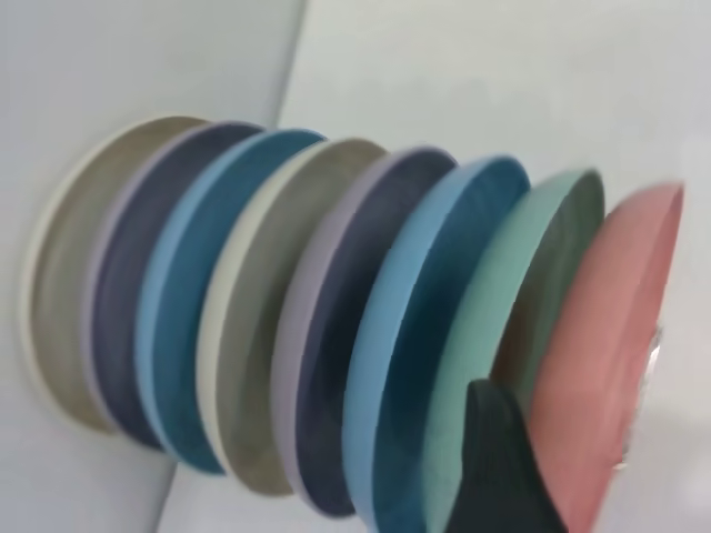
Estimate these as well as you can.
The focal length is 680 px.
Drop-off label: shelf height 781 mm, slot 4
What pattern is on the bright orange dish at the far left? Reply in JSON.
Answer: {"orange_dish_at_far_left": false, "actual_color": "beige", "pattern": "none, it is plain"}
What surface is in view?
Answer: A plain, white or pale grey surface.
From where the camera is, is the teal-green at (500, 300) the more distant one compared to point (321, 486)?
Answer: no
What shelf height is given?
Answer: 781 mm
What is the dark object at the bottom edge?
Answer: It looks like a black finger of the gripper.
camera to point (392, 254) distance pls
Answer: 26.4 cm
